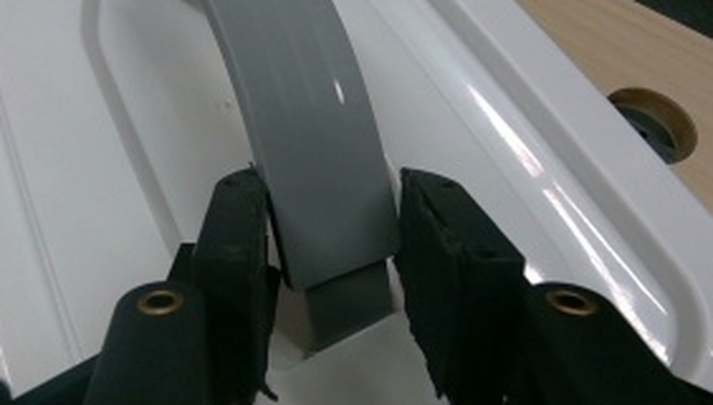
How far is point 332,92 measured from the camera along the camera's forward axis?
0.099 m

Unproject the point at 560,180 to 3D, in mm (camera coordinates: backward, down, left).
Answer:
(-213, -8, -74)

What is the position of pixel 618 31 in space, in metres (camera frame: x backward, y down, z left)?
(-0.347, -0.103, -0.156)

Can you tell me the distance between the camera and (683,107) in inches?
12.79

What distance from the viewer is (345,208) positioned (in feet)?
0.317

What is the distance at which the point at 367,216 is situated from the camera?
0.323ft

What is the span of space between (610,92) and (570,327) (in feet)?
0.953

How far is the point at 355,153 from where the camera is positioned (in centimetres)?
9.9

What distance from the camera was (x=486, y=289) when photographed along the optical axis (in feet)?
0.254

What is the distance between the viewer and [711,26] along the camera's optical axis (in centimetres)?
129.2

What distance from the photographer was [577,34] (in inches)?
13.48

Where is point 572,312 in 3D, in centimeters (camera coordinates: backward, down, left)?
(-7.3, 1.4, -2.7)

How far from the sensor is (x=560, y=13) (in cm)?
34.9
